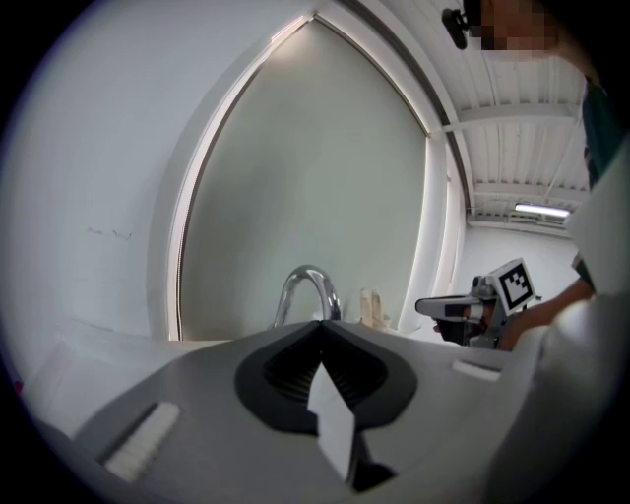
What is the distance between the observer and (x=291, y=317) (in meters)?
0.52

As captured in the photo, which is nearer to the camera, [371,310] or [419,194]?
[371,310]

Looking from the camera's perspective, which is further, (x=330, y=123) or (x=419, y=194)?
(x=419, y=194)

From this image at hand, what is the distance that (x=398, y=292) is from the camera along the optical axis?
1.05 metres

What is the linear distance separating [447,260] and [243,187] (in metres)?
2.47

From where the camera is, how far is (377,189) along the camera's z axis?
736mm

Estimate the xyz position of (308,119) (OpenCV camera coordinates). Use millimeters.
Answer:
(-31, -504, 459)

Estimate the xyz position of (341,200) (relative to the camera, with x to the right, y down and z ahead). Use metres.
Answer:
(0.102, -0.211, 0.596)

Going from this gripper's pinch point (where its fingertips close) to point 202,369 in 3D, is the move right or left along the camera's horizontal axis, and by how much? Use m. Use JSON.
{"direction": "left", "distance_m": 0.055}

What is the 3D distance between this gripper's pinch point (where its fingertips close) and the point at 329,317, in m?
0.06

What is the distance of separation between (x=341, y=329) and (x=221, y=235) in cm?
40.1

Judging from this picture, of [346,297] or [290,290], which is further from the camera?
[346,297]

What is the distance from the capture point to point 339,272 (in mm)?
639

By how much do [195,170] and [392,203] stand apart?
96.1cm

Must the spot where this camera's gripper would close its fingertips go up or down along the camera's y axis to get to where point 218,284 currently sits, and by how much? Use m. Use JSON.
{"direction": "down", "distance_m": 0.044}

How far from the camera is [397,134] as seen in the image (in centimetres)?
83.7

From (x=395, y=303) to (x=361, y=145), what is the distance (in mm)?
1108

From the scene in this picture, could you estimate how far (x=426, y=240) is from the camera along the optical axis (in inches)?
45.70

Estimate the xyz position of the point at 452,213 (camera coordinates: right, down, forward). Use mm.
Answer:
(2011, -561, 1715)

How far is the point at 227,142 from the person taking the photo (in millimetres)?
331

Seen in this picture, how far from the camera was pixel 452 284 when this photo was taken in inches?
69.67

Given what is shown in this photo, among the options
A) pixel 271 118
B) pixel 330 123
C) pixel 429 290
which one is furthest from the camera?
pixel 429 290

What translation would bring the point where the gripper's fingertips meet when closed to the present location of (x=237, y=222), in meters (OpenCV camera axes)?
(-0.231, -0.132, 0.277)

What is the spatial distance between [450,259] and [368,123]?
81.98 inches

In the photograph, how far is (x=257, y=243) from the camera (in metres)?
0.43

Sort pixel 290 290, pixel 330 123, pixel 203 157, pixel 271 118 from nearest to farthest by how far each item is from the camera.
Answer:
1. pixel 290 290
2. pixel 203 157
3. pixel 271 118
4. pixel 330 123

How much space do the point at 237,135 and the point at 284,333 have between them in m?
0.52
